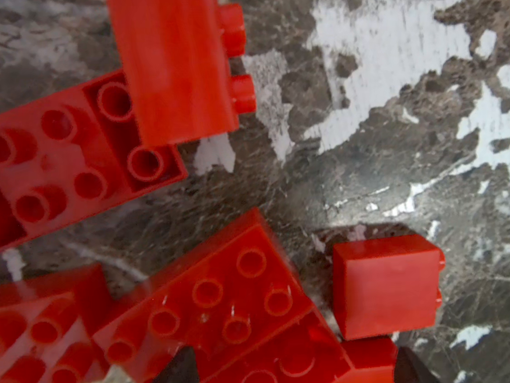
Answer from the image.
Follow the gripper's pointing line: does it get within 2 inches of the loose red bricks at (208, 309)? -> Yes
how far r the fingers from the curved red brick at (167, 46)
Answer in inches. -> 3.5 inches
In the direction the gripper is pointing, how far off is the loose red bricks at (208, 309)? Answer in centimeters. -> 0.9 centimeters
